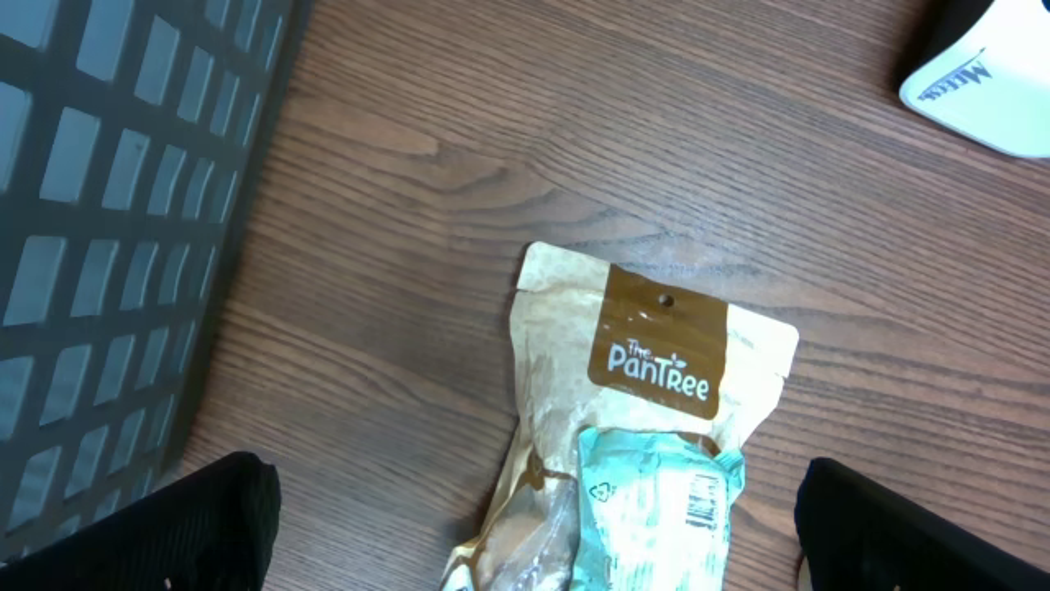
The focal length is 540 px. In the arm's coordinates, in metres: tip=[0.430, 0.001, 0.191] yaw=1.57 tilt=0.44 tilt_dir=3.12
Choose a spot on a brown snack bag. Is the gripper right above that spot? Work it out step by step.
Brown snack bag: at (643, 358)
Where the gripper would land: (520, 360)
Gap right in the picture ≈ 0.059 m
Gap up in the picture ≈ 0.002 m
Picture right, in the arm's axes = (cos(yaw), sin(yaw)) = (cos(1.57), sin(1.57)) = (0.001, 1.000)
Picture up, in the arm's axes = (-sin(yaw), cos(yaw)) = (-1.000, 0.001)
Move = gap right × picture right + gap up × picture up = 0.059 × (0.001, 1.000) + 0.002 × (-1.000, 0.001) = (-0.002, 0.059) m
Goal = tip + move = (0.430, 0.001) + (-0.002, 0.059) = (0.428, 0.060) m
Length of the move = √((-0.002)² + 0.059²) = 0.059 m
Lined up (within 0.02 m)? 0.059 ≥ 0.02, so no
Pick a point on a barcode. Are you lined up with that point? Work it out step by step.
Barcode: at (701, 508)
Where the gripper would land: (520, 360)
Gap right in the picture ≈ 0.081 m
Gap up in the picture ≈ -0.061 m
Picture right, in the arm's axes = (cos(yaw), sin(yaw)) = (cos(1.57), sin(1.57)) = (0.001, 1.000)
Picture up, in the arm's axes = (-sin(yaw), cos(yaw)) = (-1.000, 0.001)
Move = gap right × picture right + gap up × picture up = 0.081 × (0.001, 1.000) + (-0.061) × (-1.000, 0.001) = (0.061, 0.081) m
Goal = tip + move = (0.430, 0.001) + (0.061, 0.081) = (0.491, 0.082) m
Length of the move = √(0.061² + 0.081²) = 0.101 m
Lined up (within 0.02 m)? 0.101 ≥ 0.02, so no
